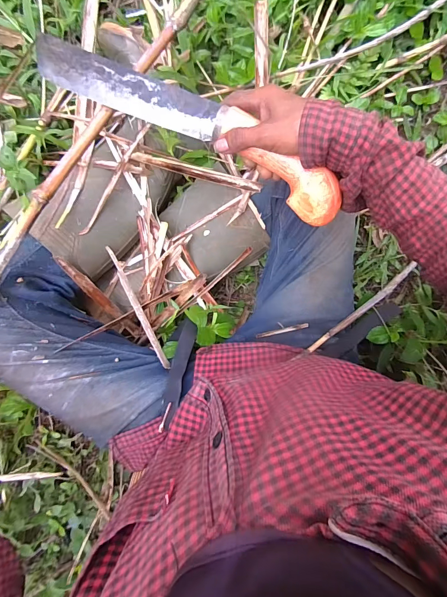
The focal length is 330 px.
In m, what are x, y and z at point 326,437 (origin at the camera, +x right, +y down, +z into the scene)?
(0.065, 0.085, 0.210)

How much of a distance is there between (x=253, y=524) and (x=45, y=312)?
39.0 centimetres

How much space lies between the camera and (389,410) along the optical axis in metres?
0.236

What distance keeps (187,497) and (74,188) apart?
43.5 centimetres

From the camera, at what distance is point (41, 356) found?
44.1 cm

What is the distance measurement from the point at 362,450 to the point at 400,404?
0.055 meters

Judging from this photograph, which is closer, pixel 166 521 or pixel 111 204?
pixel 166 521

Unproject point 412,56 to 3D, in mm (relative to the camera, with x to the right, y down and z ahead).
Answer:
(305, -390, 483)

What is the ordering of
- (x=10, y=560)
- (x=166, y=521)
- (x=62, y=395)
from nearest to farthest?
(x=166, y=521) → (x=10, y=560) → (x=62, y=395)

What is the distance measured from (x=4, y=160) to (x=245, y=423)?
485mm

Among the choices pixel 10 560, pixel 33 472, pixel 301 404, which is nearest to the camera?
pixel 301 404

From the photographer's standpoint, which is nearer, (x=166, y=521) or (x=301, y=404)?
(x=166, y=521)

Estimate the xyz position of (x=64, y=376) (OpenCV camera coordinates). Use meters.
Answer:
(-0.204, 0.098, 0.447)

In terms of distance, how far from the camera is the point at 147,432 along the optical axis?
467 mm

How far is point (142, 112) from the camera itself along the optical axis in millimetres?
362

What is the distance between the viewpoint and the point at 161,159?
493 millimetres

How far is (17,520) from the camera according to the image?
616 mm

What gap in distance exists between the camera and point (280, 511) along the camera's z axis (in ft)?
0.546

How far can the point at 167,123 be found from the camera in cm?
35.7

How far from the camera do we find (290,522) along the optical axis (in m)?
0.163

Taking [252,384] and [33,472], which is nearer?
[252,384]

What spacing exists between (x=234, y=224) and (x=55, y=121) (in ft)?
1.186
